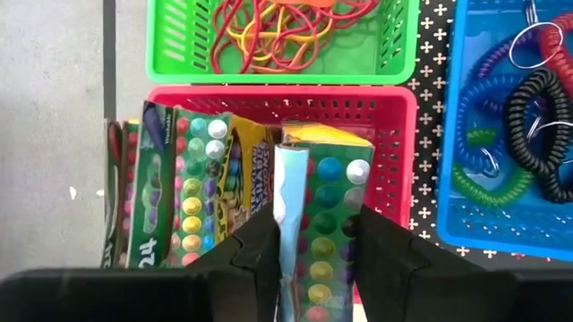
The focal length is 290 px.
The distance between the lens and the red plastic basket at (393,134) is 0.164 metres.
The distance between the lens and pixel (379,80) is 0.145 metres.
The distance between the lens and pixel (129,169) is 0.123 metres.
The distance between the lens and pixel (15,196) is 1.556 metres.
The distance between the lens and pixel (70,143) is 1.466 metres.
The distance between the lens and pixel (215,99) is 0.174 metres.
